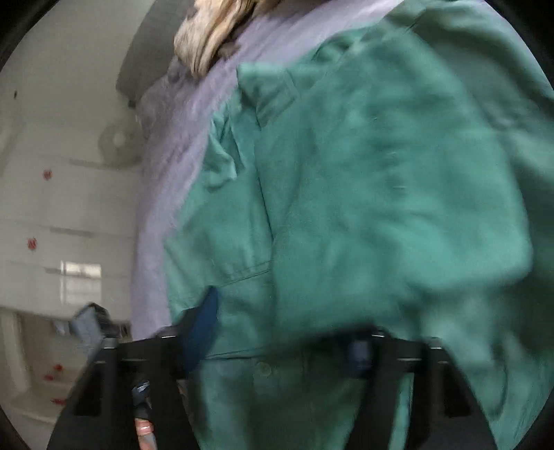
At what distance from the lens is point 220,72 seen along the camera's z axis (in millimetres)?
365

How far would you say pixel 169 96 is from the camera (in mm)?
847

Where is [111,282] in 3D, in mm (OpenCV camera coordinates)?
(-1366, 405, 1394)

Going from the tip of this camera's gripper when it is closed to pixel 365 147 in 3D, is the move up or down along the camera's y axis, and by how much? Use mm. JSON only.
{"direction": "up", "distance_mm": 88}

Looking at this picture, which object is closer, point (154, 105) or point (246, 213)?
point (246, 213)

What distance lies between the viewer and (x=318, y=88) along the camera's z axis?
0.450ft

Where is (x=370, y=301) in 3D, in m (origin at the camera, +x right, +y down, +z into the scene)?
(0.049, 0.034, 0.096)

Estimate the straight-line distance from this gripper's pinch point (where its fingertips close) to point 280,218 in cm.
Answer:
5.7

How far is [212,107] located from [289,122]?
257mm

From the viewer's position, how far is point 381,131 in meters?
0.10

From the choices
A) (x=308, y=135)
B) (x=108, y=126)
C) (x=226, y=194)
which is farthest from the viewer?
(x=108, y=126)

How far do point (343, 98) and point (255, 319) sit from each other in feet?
0.60

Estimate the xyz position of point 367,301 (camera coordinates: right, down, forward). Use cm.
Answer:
(4.8, 3.4, 9.7)

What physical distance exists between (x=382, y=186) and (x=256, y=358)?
16.0 centimetres

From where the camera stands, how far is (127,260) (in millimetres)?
1563

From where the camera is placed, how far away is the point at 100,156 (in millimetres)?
1453

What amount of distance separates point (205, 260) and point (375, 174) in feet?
0.65

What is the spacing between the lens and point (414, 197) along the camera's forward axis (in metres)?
0.09

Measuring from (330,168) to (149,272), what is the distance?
0.48 m

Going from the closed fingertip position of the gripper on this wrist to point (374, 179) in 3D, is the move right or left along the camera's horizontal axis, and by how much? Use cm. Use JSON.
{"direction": "right", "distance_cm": 5.6}

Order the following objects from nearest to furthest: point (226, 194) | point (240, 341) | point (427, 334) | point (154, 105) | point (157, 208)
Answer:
point (427, 334), point (240, 341), point (226, 194), point (157, 208), point (154, 105)

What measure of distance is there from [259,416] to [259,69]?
1.089 feet

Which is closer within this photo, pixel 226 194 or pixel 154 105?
pixel 226 194

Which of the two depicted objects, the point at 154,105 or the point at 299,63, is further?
the point at 154,105

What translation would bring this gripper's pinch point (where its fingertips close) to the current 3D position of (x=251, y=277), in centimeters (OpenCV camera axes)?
(-1.9, 0.0, 4.7)

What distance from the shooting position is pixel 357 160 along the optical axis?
11.4cm

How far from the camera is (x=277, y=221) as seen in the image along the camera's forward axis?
16.1 centimetres
